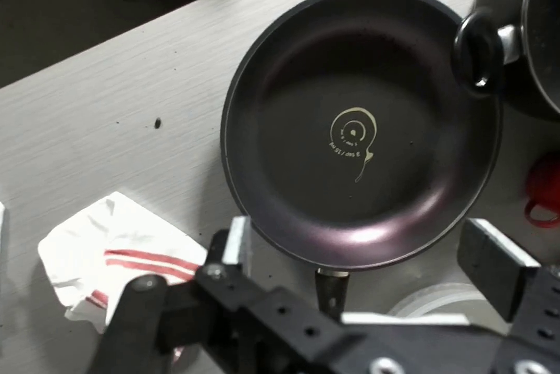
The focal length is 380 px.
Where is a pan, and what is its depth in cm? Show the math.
Pixel: (361, 139)
Endpoints: (277, 19), (443, 234)
Span in pixels = sqrt((443 - 277)^2 + (234 - 19)^2) = 272 px
Physical span ≈ 30.3 cm
Depth = focal length * physical span / span in pixels = 380 * 30.3 / 272 = 42.3 cm
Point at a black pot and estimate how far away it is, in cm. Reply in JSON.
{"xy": [544, 37], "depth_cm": 34.8}
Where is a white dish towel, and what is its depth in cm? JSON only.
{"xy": [115, 244], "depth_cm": 45.1}
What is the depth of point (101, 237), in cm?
46.4
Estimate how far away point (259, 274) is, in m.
0.509
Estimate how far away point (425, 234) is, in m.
0.462
